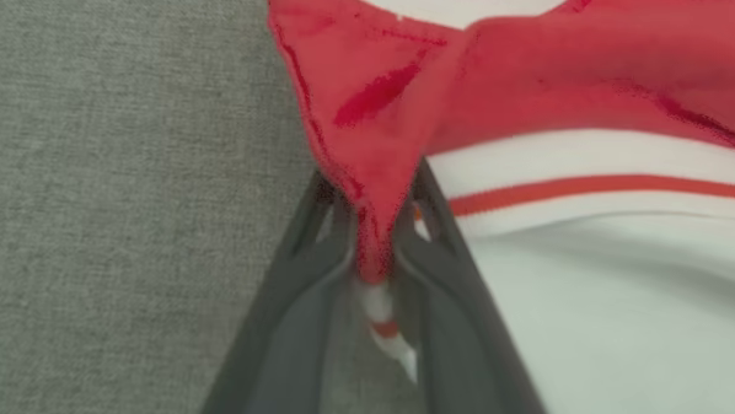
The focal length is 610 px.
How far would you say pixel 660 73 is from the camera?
0.453ft

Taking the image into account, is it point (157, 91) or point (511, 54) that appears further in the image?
point (157, 91)

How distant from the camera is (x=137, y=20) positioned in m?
0.154

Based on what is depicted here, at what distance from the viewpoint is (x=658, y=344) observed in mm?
149

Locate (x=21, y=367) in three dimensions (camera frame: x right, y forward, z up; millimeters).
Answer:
(-76, 134, -35)

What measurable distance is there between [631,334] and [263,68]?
0.112 metres

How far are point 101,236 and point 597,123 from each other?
118 mm

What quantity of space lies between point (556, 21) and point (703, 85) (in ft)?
0.131

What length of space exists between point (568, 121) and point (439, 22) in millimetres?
36

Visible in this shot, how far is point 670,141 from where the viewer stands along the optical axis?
141mm

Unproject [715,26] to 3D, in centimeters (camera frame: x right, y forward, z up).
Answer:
(8.3, 13.9, 4.3)

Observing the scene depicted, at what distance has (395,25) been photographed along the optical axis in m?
0.122

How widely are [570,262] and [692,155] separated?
0.124 feet

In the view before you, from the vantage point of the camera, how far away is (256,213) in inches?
5.75

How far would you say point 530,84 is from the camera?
0.428 ft

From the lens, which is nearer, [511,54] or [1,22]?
[511,54]

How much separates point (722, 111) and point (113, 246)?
0.484 feet

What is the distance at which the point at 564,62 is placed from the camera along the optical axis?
0.436 feet

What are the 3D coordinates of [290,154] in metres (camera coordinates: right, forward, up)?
(-0.019, 0.150, 0.013)

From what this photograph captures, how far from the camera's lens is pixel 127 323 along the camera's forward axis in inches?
5.43
